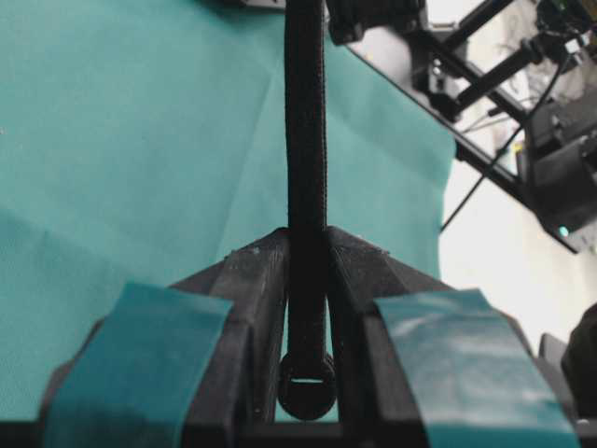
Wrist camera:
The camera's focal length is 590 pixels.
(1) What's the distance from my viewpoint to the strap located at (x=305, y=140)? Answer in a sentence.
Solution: The strap located at (x=305, y=140) is at a depth of 0.144 meters.
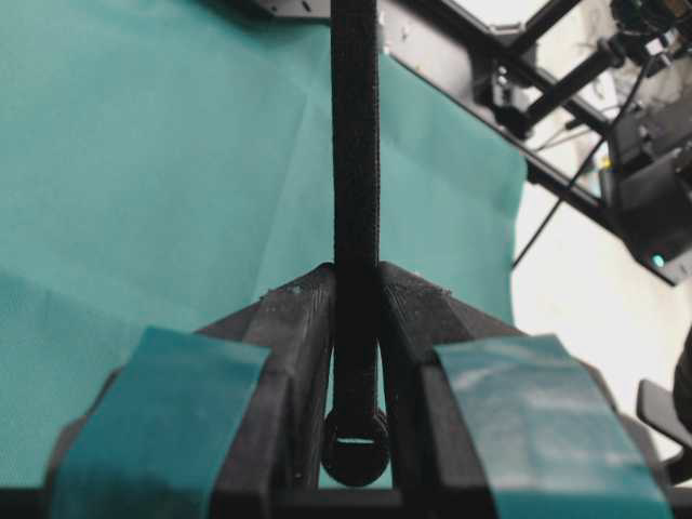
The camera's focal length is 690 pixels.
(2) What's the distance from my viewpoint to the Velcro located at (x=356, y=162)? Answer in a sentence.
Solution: The Velcro located at (x=356, y=162) is at a depth of 0.144 meters.
